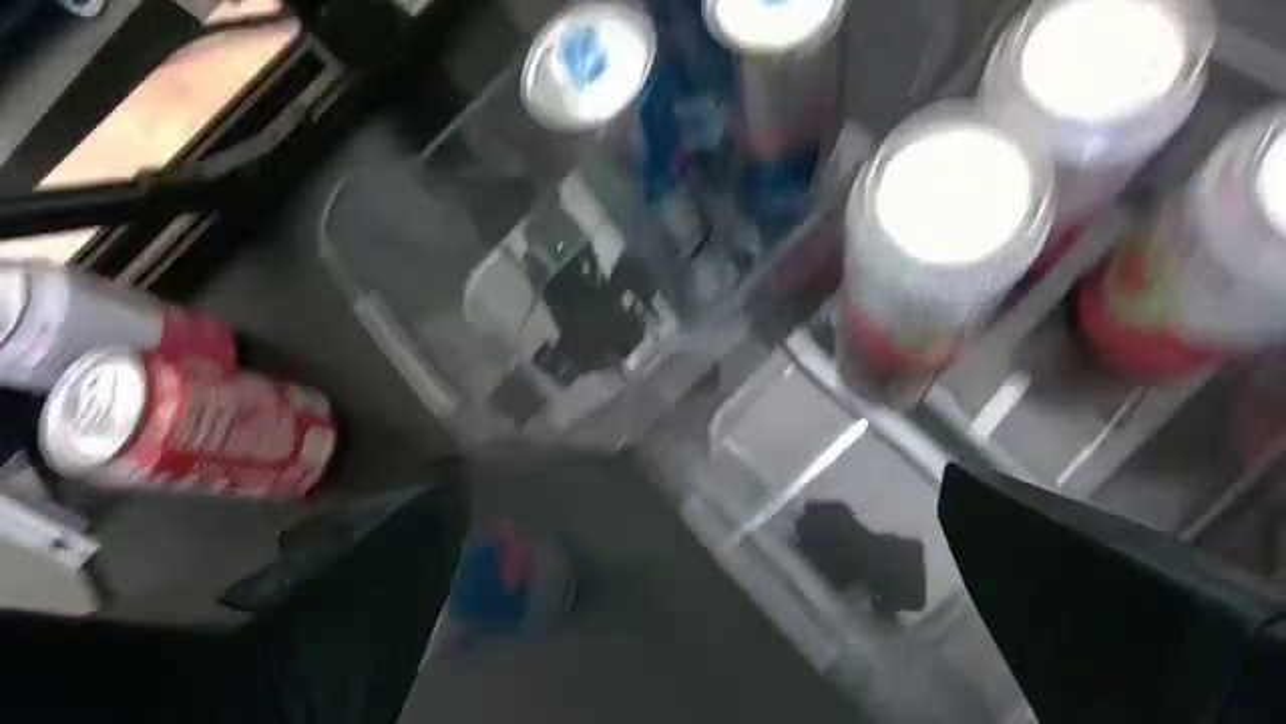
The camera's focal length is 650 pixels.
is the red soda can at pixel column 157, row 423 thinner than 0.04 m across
No
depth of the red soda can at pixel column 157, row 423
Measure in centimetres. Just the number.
28.3
